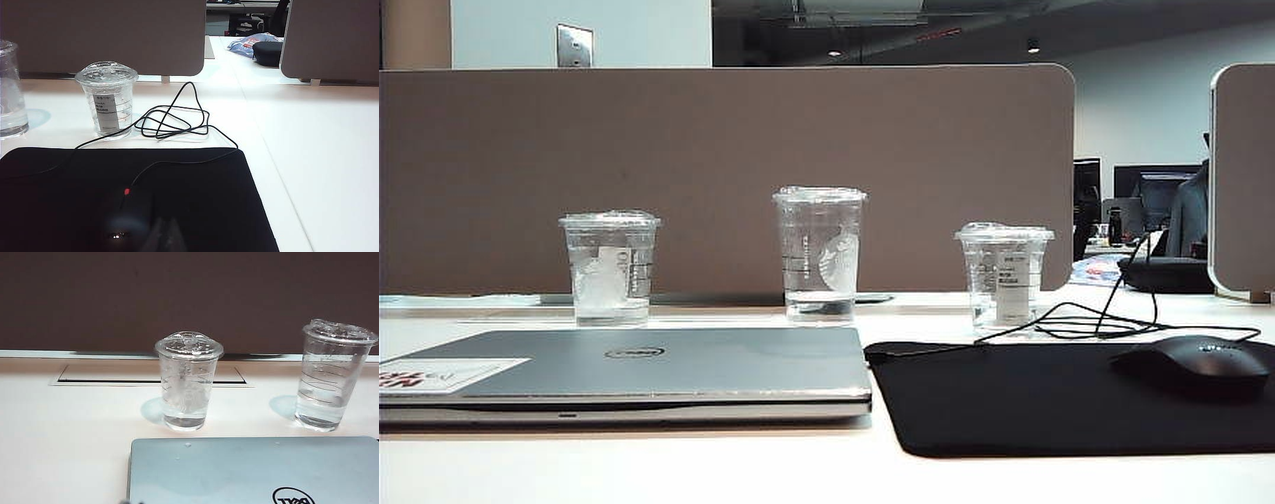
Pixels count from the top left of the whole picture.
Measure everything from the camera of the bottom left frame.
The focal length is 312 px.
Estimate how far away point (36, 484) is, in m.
0.352
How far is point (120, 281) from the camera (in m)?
0.656
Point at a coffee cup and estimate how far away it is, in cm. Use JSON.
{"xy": [189, 389], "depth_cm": 42.5}
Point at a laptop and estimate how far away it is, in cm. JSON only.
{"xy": [262, 494], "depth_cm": 32.0}
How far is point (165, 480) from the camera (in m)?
0.334
